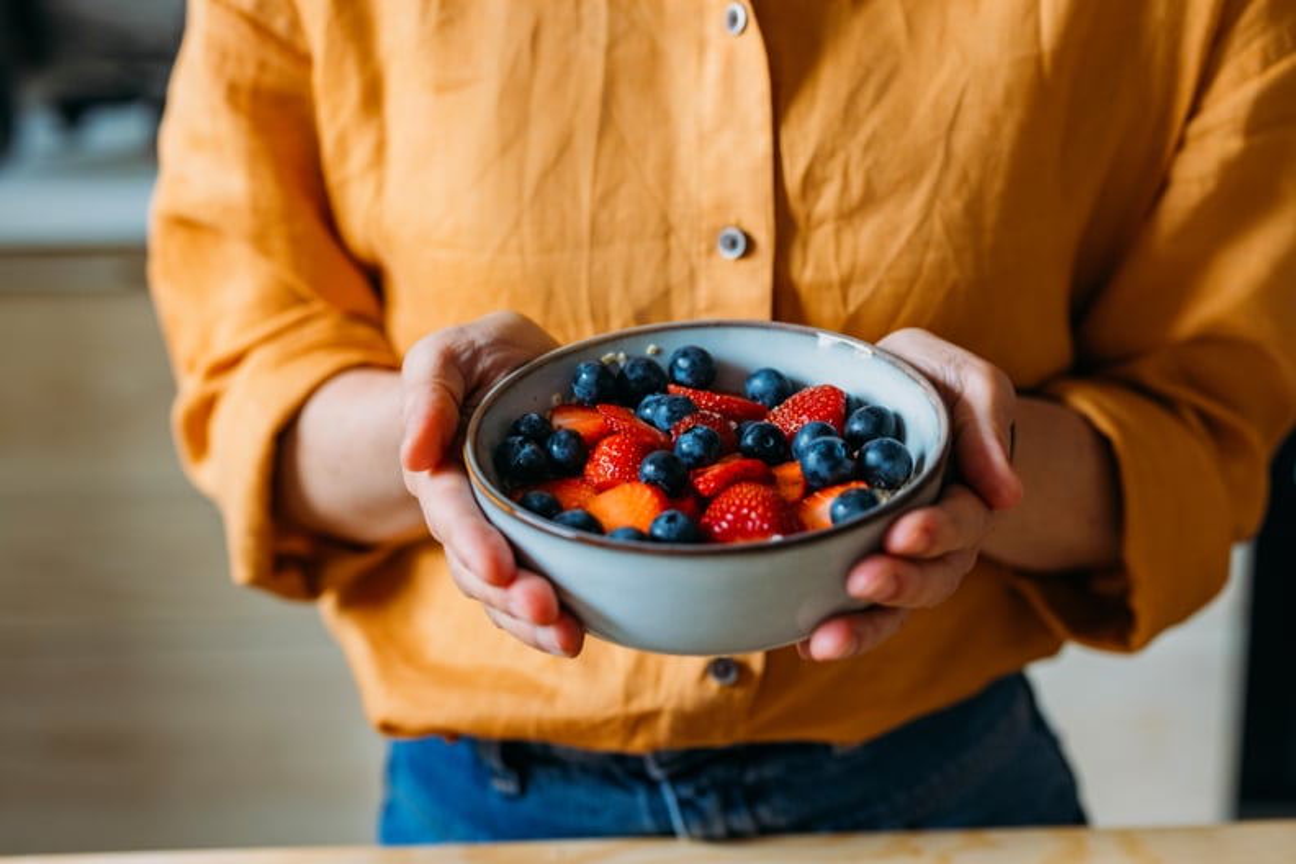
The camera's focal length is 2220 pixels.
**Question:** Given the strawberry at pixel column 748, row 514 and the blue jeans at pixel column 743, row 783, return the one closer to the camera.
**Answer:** The strawberry.

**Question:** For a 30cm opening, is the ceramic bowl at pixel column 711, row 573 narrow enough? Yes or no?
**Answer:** Yes.

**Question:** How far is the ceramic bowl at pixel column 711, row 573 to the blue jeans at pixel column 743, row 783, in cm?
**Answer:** Approximately 26.5cm.

